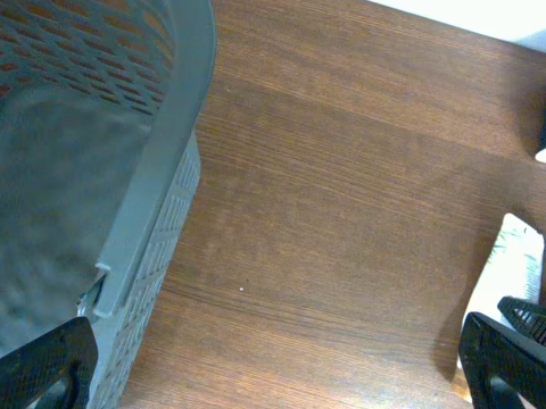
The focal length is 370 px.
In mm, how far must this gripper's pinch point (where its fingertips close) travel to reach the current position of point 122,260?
92

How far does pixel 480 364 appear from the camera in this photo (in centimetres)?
8.4

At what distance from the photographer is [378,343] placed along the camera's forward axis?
43.0 centimetres

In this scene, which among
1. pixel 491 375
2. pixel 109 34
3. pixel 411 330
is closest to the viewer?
pixel 491 375

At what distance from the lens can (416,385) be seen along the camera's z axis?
42.7cm

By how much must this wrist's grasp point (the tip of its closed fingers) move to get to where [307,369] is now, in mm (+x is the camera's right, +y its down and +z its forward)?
(39, 158, 331)

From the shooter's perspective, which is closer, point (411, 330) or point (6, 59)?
point (6, 59)

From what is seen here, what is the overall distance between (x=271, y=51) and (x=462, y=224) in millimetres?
318

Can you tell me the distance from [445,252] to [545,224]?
0.440 ft

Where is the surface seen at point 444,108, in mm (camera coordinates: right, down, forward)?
(215, -121, 457)

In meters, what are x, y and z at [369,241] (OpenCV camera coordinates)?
(0.116, 0.044, 0.441)

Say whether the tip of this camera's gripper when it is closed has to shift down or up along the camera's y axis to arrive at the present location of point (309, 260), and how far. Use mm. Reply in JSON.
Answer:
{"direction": "down", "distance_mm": 33}

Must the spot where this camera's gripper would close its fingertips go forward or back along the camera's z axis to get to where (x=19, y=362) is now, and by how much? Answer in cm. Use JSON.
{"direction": "back", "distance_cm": 2.5}

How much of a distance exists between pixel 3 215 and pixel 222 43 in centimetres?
31.9

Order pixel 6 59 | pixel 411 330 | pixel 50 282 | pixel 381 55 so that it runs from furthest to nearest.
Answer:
pixel 381 55 → pixel 411 330 → pixel 50 282 → pixel 6 59

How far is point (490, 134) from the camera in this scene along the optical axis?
45.6 centimetres

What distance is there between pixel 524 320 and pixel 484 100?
267 millimetres

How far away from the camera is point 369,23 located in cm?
46.5

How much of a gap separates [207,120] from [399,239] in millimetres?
273

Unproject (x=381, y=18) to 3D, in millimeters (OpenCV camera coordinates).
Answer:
(139, -237, 466)

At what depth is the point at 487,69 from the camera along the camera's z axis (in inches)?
18.22

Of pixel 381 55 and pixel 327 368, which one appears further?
pixel 381 55

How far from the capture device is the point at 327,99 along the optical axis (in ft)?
1.494

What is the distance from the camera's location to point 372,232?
442 mm

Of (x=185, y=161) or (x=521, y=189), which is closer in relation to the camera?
(x=185, y=161)

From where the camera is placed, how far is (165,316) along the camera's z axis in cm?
42.8
